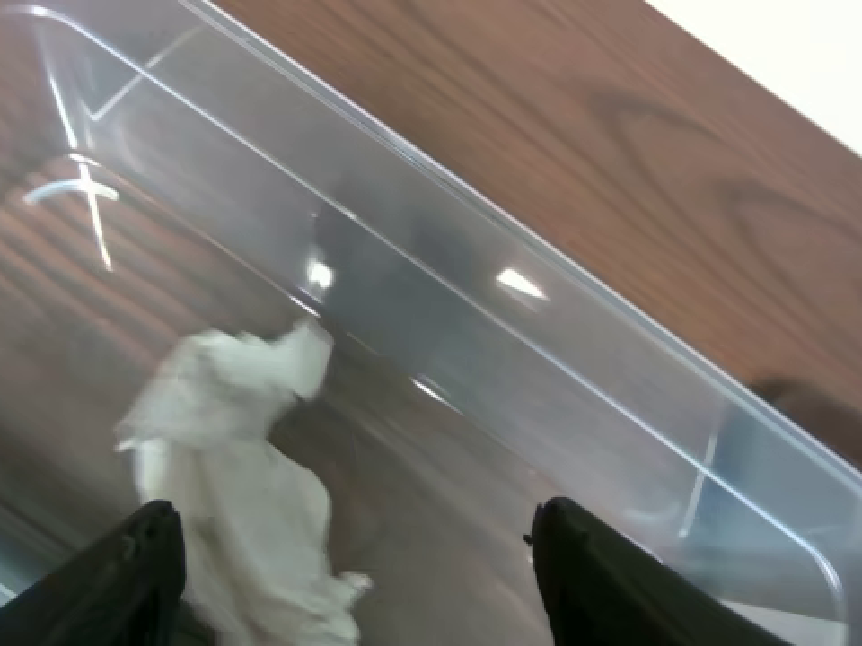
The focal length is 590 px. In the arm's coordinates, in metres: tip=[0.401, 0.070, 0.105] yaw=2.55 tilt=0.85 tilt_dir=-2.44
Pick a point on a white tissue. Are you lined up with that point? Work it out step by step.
White tissue: at (216, 397)
Where the gripper would land, going straight down: (259, 533)
Error right in the image ≈ -0.016 m
Error up in the image ≈ 0.042 m
Image right, in the arm's axes = (cos(yaw), sin(yaw)) = (cos(2.55), sin(2.55)) = (-0.830, 0.558)
Image up, in the arm's axes = (-sin(yaw), cos(yaw)) = (-0.558, -0.830)
Move = error right · image right + error up · image up = -0.016 · (-0.830, 0.558) + 0.042 · (-0.558, -0.830) = (-0.010, -0.044) m
New position = tip + move = (0.401, 0.070) + (-0.010, -0.044) = (0.391, 0.026) m
Length of the move = √((-0.010)² + (-0.044)²) = 0.045 m
Lined up (within 0.02 m)? 0.045 ≥ 0.02, so no
